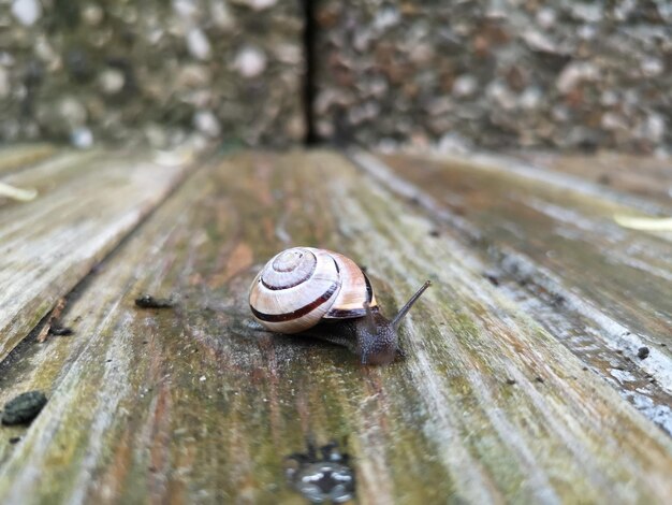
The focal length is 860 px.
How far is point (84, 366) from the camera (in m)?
0.118
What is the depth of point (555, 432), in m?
0.106
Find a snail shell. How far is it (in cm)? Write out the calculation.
Pixel: (308, 290)
Edges: (250, 297), (369, 283)
Apparent size = sqrt((369 - 250)**2 + (297 - 283)**2) = 120 px
Real size ~ 1.9 cm
Distance from the camera = focal length * real size / apparent size = 860 * 1.9 / 120 = 13.6 cm
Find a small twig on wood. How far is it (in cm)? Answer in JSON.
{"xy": [52, 319], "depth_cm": 13.0}
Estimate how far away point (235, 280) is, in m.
0.149
